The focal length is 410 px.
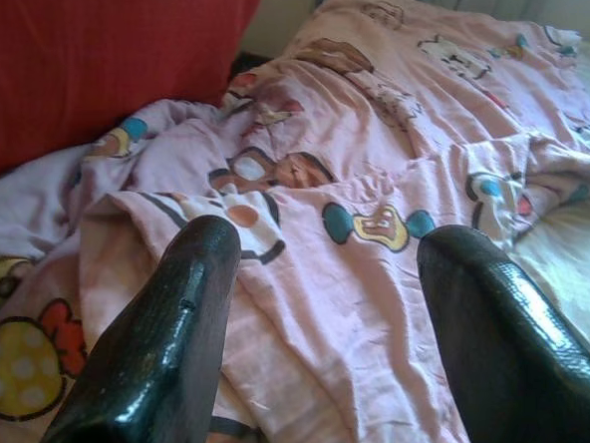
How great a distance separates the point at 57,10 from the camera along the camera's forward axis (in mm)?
291

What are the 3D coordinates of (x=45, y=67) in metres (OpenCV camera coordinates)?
(-0.197, -0.121, 0.315)

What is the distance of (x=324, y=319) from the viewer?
13.58 inches

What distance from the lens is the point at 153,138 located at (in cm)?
49.3

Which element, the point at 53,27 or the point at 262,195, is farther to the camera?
the point at 262,195

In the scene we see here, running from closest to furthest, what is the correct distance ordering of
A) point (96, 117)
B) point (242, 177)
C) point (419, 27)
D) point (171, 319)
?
point (171, 319) → point (96, 117) → point (242, 177) → point (419, 27)

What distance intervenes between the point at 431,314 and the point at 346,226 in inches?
13.39

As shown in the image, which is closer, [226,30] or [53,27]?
[53,27]

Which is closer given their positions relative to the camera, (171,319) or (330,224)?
(171,319)

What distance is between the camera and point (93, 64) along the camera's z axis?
362 millimetres

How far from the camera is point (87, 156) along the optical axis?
425mm

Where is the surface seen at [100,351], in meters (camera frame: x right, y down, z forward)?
(-0.029, 0.020, 0.060)

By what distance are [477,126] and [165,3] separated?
0.560 meters

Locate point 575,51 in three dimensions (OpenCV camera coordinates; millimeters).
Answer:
(738, -447, 1035)

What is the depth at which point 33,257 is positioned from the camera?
332mm

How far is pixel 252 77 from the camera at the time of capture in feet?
2.827

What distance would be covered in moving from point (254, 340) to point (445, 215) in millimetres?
288

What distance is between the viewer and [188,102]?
0.633 metres

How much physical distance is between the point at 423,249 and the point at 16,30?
0.311 metres

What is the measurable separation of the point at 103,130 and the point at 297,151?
0.251m

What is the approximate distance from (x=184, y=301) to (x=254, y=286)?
26.7 centimetres

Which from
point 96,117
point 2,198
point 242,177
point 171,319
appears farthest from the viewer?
point 242,177

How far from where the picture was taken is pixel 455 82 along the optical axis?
2.696 feet
